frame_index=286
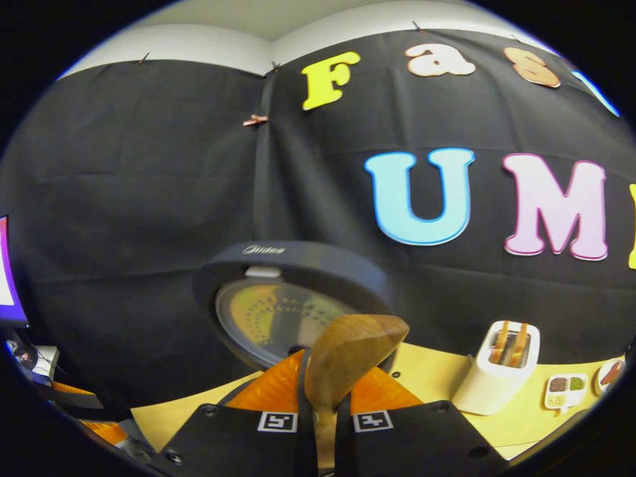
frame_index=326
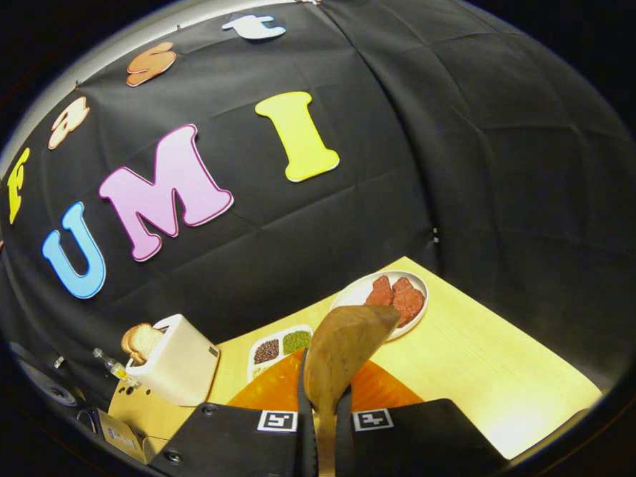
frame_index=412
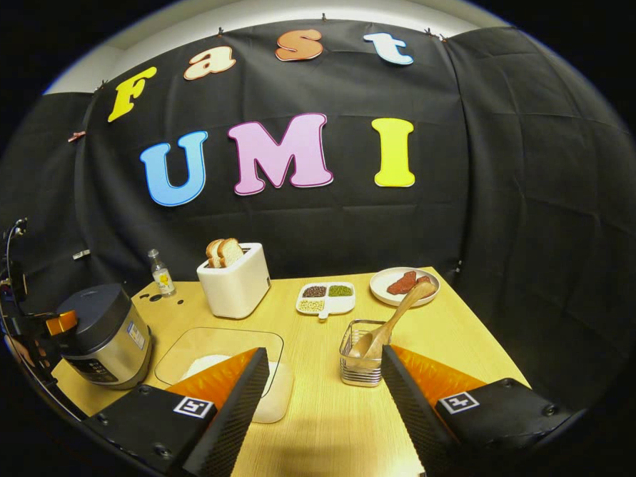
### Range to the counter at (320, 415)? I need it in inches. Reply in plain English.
The counter at (320, 415) is at a depth of 10.1 in.

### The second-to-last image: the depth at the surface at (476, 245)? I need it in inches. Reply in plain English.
Measured from the camera, the surface at (476, 245) is 25.3 in away.

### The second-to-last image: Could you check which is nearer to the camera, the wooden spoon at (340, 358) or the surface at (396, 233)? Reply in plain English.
Comparing how far the wooden spoon at (340, 358) and the surface at (396, 233) are from the camera, the nearer is the wooden spoon at (340, 358).

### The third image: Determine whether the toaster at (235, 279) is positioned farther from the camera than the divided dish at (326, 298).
No

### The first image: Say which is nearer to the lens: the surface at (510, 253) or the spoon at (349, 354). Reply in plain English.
Of the surface at (510, 253) and the spoon at (349, 354), the one in front from the camera's view is the spoon at (349, 354).

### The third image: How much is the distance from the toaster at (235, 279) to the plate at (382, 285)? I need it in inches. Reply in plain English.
The distance separating the toaster at (235, 279) and the plate at (382, 285) is roughly 16.4 in.

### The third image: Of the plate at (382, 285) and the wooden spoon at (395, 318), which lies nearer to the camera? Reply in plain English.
When the plate at (382, 285) and the wooden spoon at (395, 318) are compared by distance to the camera, the closer is the wooden spoon.

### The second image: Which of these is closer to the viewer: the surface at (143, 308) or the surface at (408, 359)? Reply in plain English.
Between the surface at (408, 359) and the surface at (143, 308), the nearer to the camera turns out to be the surface at (408, 359).

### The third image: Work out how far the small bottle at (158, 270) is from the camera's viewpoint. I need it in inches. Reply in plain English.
The range from the camera to the small bottle at (158, 270) is 25.5 in.

